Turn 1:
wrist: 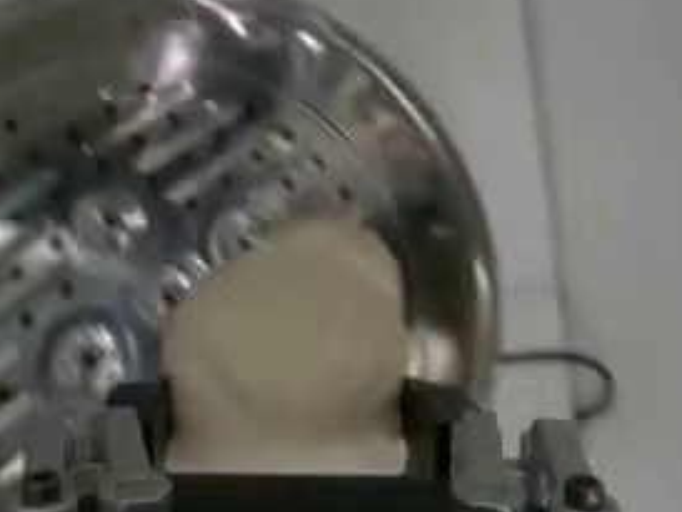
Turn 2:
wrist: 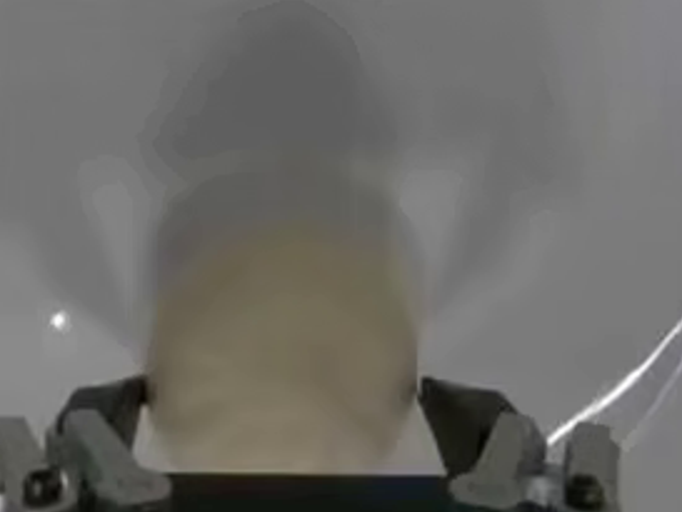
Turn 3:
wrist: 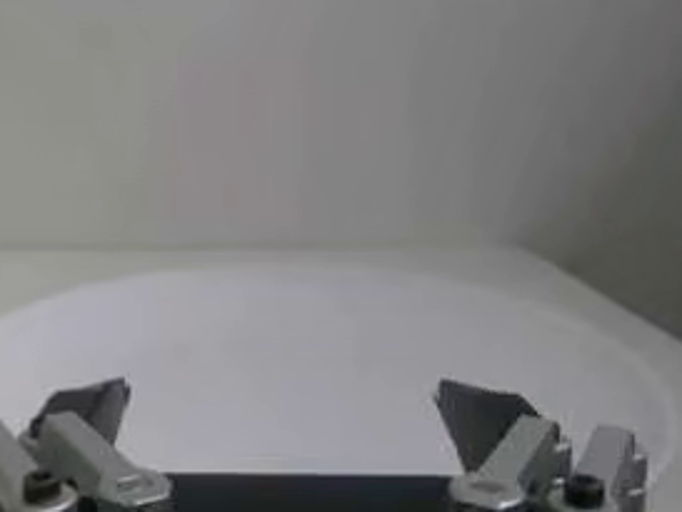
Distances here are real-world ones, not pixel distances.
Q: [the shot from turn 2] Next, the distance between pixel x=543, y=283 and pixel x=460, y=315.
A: 2.8 cm
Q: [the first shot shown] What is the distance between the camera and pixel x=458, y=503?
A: 15.9 cm
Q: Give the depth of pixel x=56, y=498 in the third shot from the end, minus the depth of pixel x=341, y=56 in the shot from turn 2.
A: -10.6 cm
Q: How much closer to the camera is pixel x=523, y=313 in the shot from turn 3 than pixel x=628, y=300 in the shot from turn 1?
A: 15.5 cm
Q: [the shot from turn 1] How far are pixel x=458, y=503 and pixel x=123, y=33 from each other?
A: 35.1 cm
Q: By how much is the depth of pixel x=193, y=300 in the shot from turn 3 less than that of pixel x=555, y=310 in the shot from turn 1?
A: 19.3 cm
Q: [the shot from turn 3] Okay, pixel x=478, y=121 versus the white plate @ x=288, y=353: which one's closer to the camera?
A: the white plate @ x=288, y=353
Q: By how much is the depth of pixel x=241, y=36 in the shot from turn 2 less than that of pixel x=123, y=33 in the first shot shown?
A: 18.8 cm
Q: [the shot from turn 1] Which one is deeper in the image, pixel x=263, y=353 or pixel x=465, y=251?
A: pixel x=465, y=251
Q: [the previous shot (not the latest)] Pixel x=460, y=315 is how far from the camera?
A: 26.8 cm
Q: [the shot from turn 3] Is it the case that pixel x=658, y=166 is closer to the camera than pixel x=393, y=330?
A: no
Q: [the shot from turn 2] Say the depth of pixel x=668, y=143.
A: 26.6 cm
